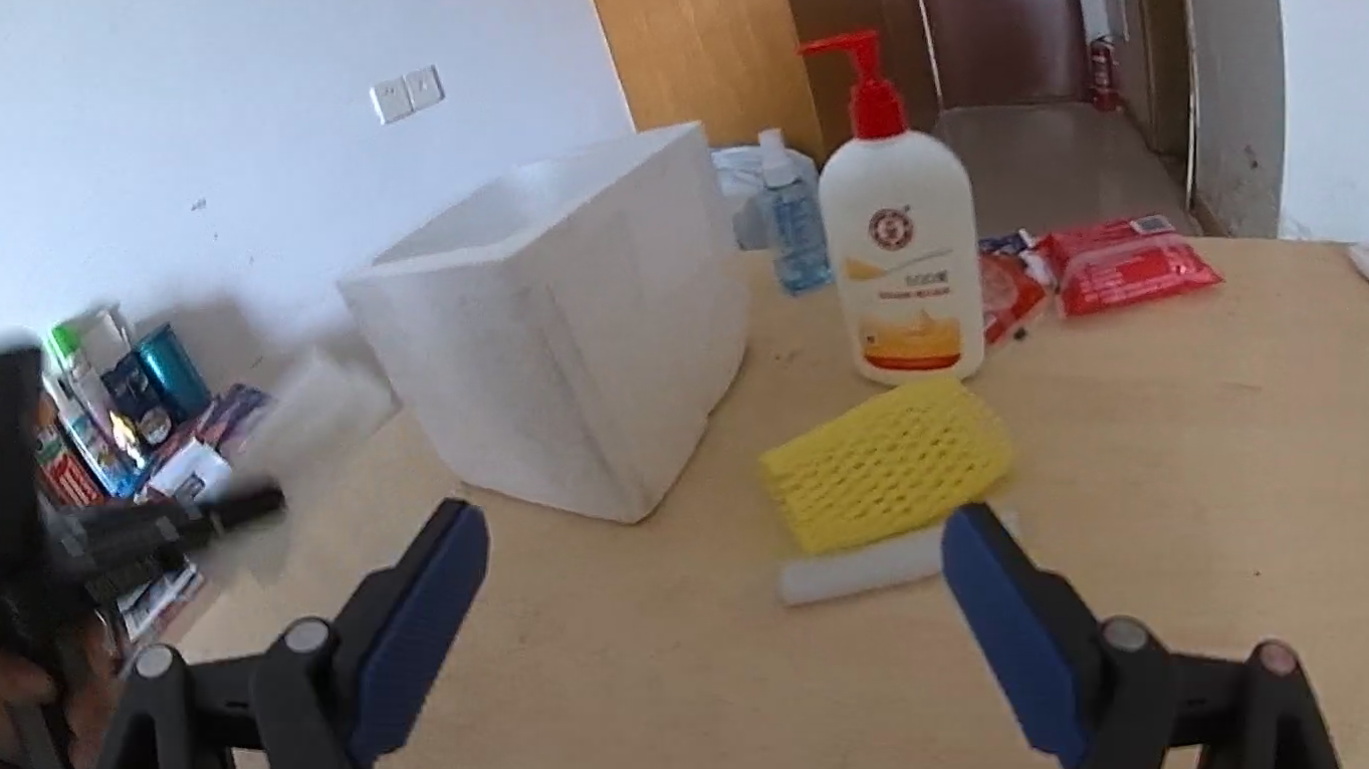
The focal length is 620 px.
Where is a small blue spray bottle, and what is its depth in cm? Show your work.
Pixel: (792, 213)
Opposite edges: (775, 129), (808, 291)
Span in pixels = √((808 − 775)² + (291 − 129)²) = 165 px
True span ≈ 12.7 cm
Depth = focal length × true span / span in pixels = 620 × 12.7 / 165 = 47.7 cm
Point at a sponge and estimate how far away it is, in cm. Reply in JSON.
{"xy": [926, 449], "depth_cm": 25.5}
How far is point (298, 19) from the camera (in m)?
0.873
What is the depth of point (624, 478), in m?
0.295
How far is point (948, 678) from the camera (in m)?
0.192
